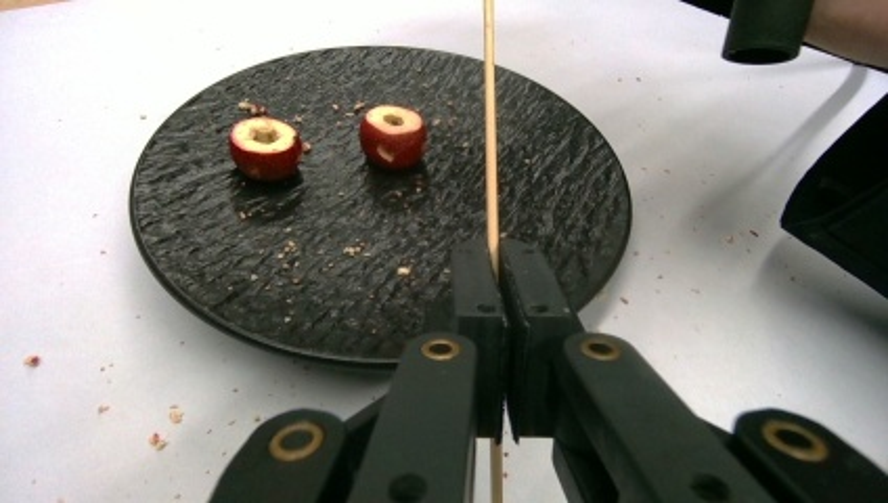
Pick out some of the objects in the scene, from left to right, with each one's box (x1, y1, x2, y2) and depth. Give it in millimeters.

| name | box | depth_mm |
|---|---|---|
| black slate plate | [130, 46, 630, 365] | 174 |
| red cored apple | [228, 117, 302, 182] | 188 |
| red cored apple | [360, 105, 427, 170] | 202 |

